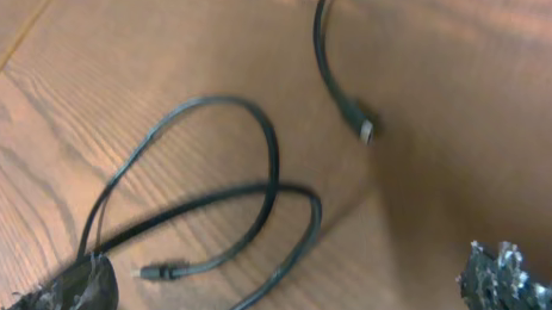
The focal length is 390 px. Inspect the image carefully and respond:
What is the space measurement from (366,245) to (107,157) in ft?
0.772

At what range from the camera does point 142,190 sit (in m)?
0.287

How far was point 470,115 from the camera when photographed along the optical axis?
0.607ft

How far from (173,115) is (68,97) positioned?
0.175m

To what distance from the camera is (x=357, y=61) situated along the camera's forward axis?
231 millimetres

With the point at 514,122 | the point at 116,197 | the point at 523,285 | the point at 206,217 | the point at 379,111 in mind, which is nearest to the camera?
the point at 523,285

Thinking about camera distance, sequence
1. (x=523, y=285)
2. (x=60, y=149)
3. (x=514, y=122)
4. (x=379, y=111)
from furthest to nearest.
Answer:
(x=60, y=149) > (x=379, y=111) > (x=514, y=122) > (x=523, y=285)

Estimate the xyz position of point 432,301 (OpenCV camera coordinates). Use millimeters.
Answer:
(66, 62, 164)

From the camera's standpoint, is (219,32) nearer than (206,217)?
No

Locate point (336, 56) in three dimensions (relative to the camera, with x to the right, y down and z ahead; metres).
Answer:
(0.038, -0.061, 0.241)

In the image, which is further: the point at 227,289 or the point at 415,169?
the point at 227,289

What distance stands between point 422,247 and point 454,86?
83mm

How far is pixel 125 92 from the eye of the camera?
0.350 m

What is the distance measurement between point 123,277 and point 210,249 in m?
0.075

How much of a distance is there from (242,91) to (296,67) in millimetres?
43

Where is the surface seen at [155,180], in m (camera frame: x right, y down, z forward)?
(-0.088, 0.019, 0.284)

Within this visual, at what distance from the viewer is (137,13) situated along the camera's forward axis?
0.397 metres

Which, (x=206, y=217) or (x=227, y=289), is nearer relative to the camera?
(x=227, y=289)

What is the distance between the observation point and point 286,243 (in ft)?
0.688

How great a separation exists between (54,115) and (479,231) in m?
0.410

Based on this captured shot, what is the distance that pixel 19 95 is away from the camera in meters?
0.474

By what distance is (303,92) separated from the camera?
244 millimetres

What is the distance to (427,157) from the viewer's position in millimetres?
188
